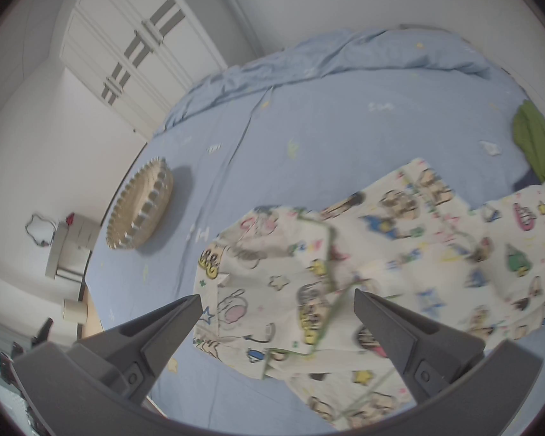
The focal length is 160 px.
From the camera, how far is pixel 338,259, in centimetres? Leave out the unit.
15.4
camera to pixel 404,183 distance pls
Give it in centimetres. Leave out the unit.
18.3
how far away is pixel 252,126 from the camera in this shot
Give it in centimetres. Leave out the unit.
38.4
